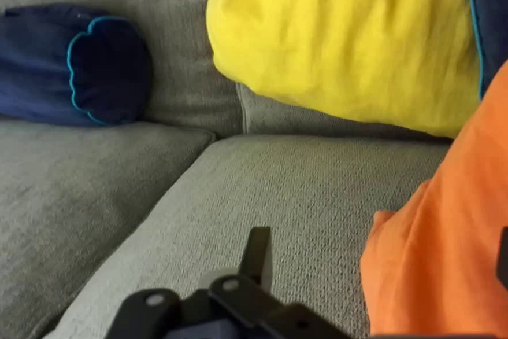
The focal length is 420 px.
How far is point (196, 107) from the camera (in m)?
0.667
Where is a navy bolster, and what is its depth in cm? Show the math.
Pixel: (39, 63)
Edges: (43, 5), (43, 122)
Span in the image = 122 - 5 = 117 px
Real span: about 17.9 cm
Distance from the camera = focal length * real span / span in the image = 420 * 17.9 / 117 = 64.3 cm
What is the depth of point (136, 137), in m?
0.618
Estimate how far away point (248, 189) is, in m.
0.445
